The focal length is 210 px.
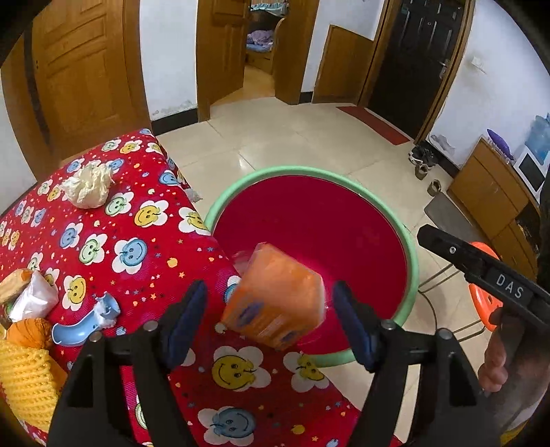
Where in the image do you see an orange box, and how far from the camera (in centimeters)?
[275,299], 10.5 centimeters

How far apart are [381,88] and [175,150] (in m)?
2.283

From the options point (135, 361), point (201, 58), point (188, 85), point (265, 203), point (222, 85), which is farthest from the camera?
point (222, 85)

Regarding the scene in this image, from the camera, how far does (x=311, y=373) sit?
121 millimetres

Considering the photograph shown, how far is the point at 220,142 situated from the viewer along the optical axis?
4.024 ft

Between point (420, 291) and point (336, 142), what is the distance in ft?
3.755

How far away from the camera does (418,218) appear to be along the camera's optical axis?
104.3cm

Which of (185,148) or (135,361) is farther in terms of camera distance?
(185,148)

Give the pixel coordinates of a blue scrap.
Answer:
[81,327]

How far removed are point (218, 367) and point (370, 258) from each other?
9.87 inches

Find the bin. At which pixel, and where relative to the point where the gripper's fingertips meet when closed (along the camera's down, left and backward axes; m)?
(411, 254), offset (-0.004, -0.157, -0.070)

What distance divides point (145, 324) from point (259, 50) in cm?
363.2

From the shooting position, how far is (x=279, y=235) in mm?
355

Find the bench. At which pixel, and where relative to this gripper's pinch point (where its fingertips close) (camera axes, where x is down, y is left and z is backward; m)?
(144,254), offset (-0.011, 0.110, -0.028)

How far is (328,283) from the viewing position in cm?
41.5

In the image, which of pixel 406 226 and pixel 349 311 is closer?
pixel 349 311

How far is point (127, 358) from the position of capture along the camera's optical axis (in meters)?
0.055

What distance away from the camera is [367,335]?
6.9 centimetres

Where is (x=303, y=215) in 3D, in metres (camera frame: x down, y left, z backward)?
(-0.019, -0.049, -0.331)

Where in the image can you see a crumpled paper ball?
(88, 187)

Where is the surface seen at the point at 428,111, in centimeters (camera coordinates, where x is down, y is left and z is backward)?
(-118.2, -159.5, -147.2)

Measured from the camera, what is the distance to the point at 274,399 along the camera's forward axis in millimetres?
107
